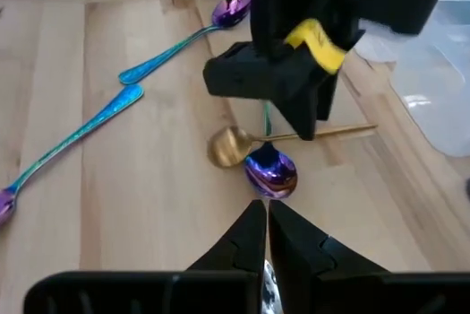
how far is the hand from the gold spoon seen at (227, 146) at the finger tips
Approx. 6.3 inches.
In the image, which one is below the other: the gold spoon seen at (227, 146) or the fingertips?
The fingertips.
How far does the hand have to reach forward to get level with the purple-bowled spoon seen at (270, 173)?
Approx. 4.5 inches.
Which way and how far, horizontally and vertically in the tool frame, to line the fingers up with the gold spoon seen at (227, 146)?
Left 1.0 inches; down 1.0 inches.
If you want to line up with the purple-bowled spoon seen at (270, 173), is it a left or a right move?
Right.
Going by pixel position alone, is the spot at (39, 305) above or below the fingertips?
Below.
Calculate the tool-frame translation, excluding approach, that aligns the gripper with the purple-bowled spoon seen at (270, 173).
Right 0.4 inches; down 1.4 inches.
